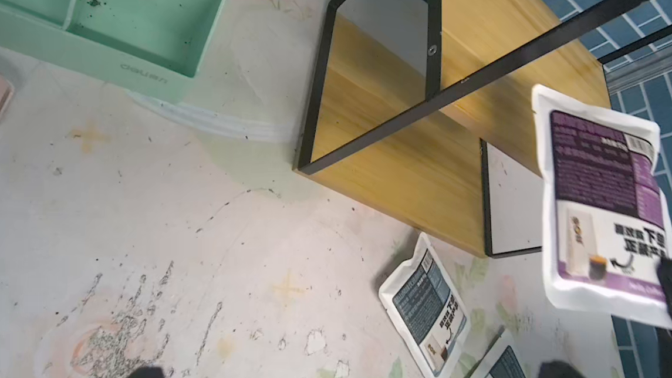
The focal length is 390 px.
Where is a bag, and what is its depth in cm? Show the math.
Pixel: (606, 222)
Opposite edges: (600, 107), (613, 314)
Apparent size = sqrt((613 - 600)**2 + (314 - 107)**2) = 207 px
True size ~ 12.9 cm
Distance from the camera = focal length * true size / apparent size = 390 * 12.9 / 207 = 24.3 cm
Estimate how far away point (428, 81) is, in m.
0.26
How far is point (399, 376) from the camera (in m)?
0.38
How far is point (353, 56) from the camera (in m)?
0.45
